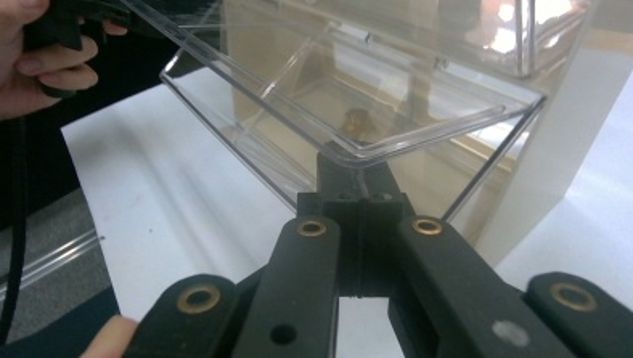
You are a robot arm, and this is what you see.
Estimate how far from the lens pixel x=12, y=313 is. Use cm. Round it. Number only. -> 36
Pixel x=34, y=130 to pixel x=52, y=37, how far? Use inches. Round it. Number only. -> 38
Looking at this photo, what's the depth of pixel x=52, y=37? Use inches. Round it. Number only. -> 11
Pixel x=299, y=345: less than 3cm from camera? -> No
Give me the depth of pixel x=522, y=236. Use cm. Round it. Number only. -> 22
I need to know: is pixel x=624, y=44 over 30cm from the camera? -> No
